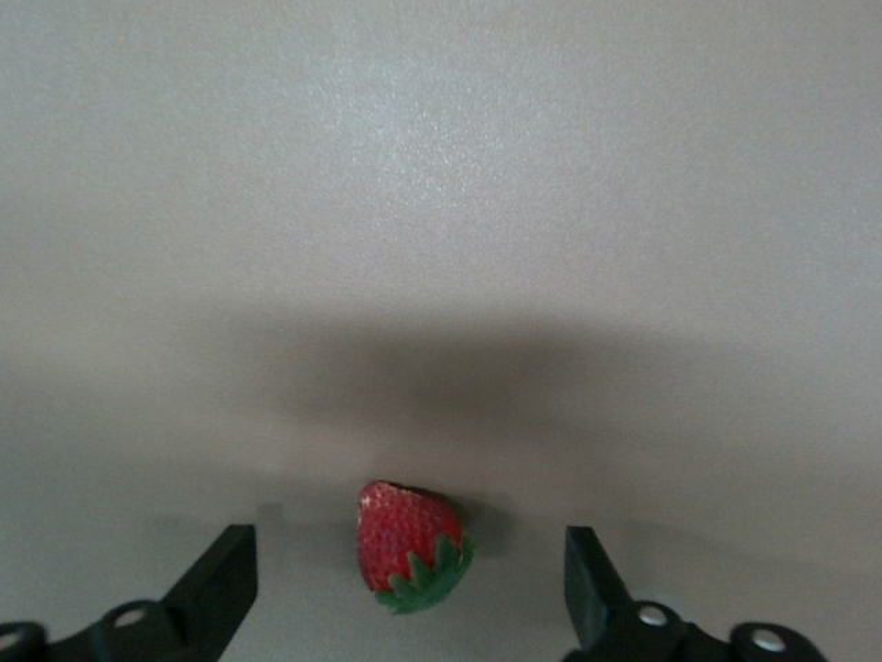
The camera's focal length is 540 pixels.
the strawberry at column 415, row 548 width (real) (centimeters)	3
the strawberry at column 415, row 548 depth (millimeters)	142
